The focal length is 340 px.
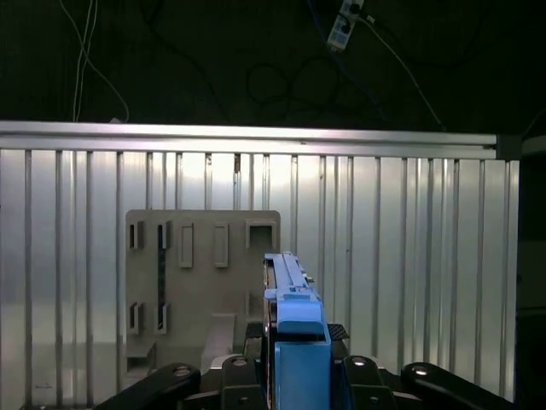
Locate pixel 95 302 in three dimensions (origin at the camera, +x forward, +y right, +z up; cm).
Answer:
(46.0, -23.9, -12.8)

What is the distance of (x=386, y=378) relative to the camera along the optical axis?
110mm

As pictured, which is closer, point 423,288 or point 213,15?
point 423,288

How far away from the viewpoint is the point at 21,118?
4.102ft

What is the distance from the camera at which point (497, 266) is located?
0.499 meters

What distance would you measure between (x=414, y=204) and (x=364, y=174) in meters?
0.085

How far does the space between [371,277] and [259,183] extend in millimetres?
210

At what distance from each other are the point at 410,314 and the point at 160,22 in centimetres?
132.0

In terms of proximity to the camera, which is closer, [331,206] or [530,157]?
[331,206]

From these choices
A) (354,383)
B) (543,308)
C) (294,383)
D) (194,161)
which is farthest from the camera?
(543,308)

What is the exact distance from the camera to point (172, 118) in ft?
4.240

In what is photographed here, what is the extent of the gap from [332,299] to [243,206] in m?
0.184

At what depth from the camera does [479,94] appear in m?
1.362

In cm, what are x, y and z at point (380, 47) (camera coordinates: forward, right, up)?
(132.5, 43.3, 63.6)

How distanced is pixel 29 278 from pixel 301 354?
475 mm

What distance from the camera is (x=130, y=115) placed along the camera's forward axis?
4.207ft

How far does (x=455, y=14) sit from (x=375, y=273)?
135.8cm

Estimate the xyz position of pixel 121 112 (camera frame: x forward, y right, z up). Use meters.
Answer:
(1.279, -0.568, 0.367)

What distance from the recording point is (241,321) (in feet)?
1.524

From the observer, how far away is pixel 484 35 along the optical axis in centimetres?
136.0

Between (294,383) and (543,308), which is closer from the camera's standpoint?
(294,383)

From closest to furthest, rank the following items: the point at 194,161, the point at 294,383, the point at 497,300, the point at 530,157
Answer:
the point at 294,383
the point at 194,161
the point at 497,300
the point at 530,157

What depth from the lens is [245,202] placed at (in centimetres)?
47.2
